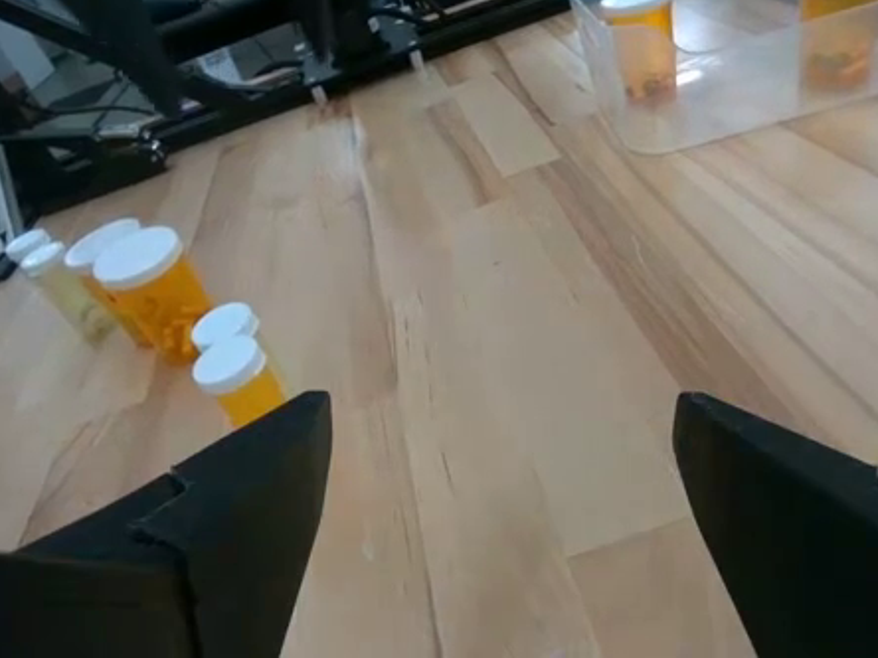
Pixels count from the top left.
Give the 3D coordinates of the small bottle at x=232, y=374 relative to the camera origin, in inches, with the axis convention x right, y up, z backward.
[-3.2, -1.0, -9.4]
